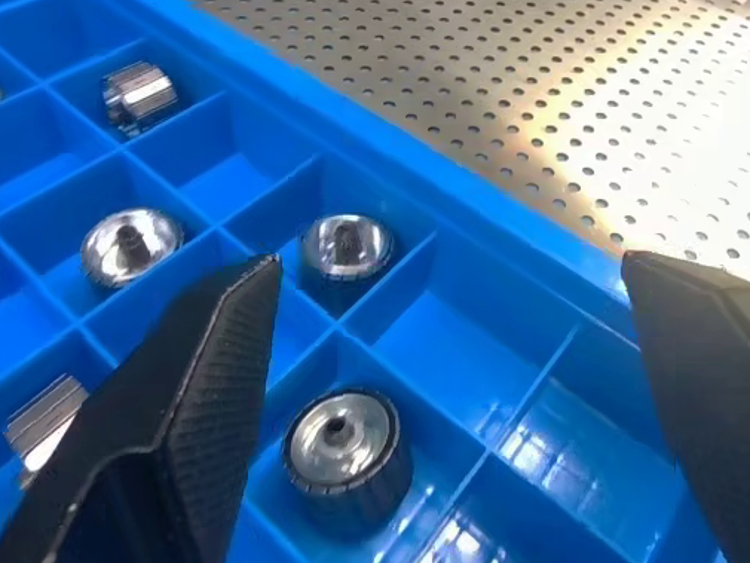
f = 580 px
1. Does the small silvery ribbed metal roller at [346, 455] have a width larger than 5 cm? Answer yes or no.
No.
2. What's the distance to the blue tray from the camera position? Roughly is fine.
21 cm.
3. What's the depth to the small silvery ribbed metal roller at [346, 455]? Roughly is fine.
16 cm.
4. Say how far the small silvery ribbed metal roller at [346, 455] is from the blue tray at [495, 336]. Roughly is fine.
7 cm.
